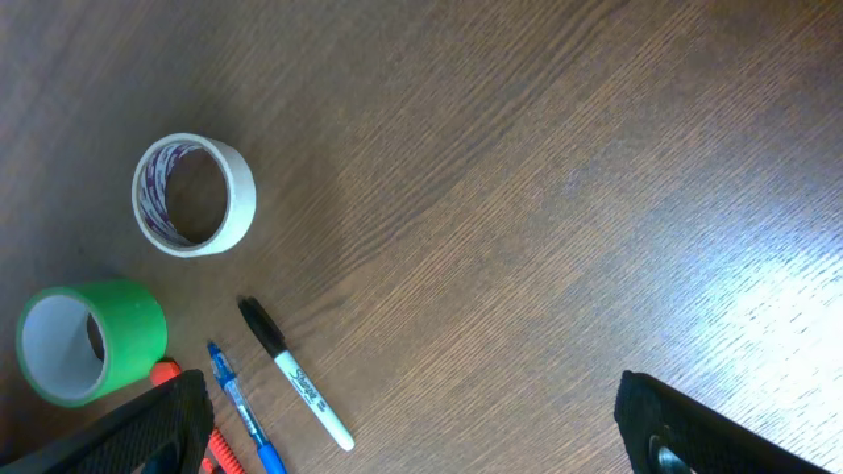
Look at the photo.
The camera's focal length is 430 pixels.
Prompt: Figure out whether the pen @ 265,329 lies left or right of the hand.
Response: left

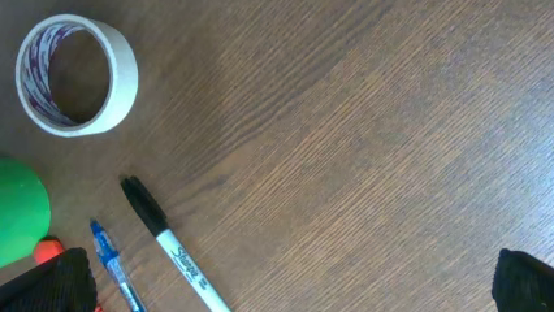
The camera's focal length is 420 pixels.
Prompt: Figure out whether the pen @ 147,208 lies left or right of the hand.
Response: left

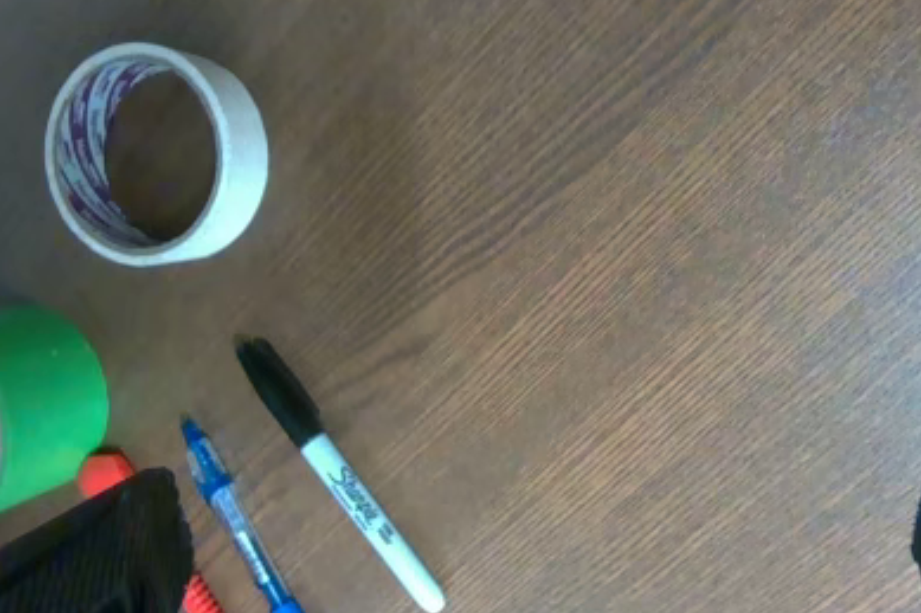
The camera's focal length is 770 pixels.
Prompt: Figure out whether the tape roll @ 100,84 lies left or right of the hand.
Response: left

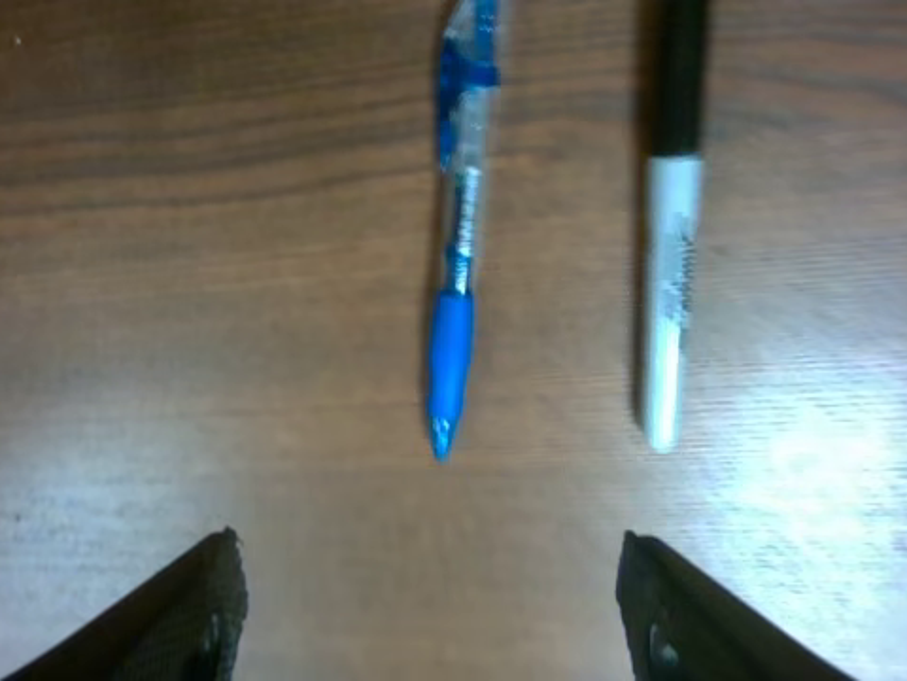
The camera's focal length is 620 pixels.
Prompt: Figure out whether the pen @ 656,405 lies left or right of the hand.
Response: right

